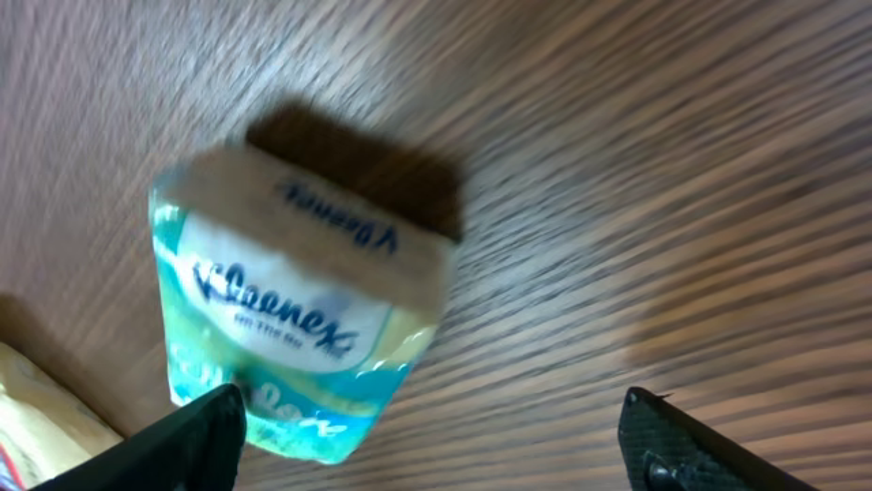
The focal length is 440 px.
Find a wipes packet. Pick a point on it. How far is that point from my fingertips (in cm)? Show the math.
Where the fingertips would meet: pixel (430, 407), depth ~ 9.5 cm
Wipes packet: pixel (304, 278), depth ~ 6.8 cm
Ahead = object depth - fingertip depth = 6.8 - 9.5 = -2.7 cm
Right of the fingertips ~ -1.9 cm
Down from the fingertips ~ -3.0 cm
Straight-line distance = sqrt(ahead**2 + right**2 + down**2) = sqrt((-2.7)**2 + (-1.9)**2 + (-3.0)**2) = 4.5 cm
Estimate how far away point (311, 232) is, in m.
0.07
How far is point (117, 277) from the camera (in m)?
0.14
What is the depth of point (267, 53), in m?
0.07
